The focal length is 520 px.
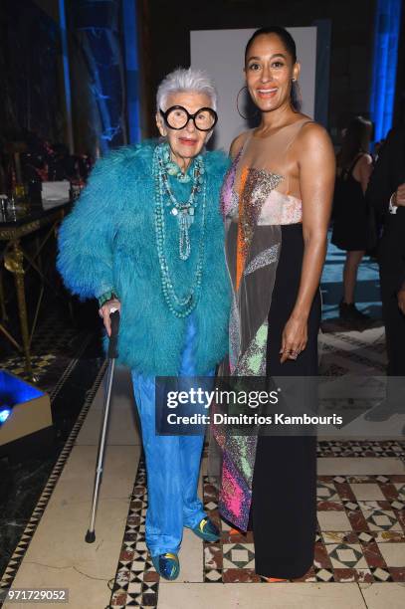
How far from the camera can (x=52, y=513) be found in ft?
7.77

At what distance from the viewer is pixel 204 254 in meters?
1.84

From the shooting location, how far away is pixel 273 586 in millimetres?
1965

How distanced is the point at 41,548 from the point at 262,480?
3.23 ft

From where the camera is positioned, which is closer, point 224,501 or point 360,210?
point 224,501

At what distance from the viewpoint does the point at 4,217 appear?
3.61 metres

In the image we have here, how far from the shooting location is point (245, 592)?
6.35 feet

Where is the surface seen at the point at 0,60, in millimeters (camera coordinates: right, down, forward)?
(-2143, -2592, 5508)

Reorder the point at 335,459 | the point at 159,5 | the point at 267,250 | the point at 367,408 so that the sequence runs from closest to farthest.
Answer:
the point at 267,250, the point at 335,459, the point at 367,408, the point at 159,5

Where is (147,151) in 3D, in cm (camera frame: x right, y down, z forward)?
(-19, -52, 176)

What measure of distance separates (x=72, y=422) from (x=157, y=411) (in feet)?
4.92

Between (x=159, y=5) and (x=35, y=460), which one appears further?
(x=159, y=5)

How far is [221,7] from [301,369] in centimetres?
970

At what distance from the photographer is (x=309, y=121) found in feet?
5.31

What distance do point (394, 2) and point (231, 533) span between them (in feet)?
41.2

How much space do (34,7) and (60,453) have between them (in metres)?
6.33

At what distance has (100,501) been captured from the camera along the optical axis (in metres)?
2.46

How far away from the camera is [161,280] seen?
178cm

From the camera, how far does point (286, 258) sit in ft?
5.64

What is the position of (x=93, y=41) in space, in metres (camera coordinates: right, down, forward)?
(-2.07, -4.97, 9.80)

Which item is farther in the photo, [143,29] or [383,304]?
[143,29]

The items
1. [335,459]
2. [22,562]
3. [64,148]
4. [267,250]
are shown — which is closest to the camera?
[267,250]

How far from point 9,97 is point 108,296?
15.8 ft
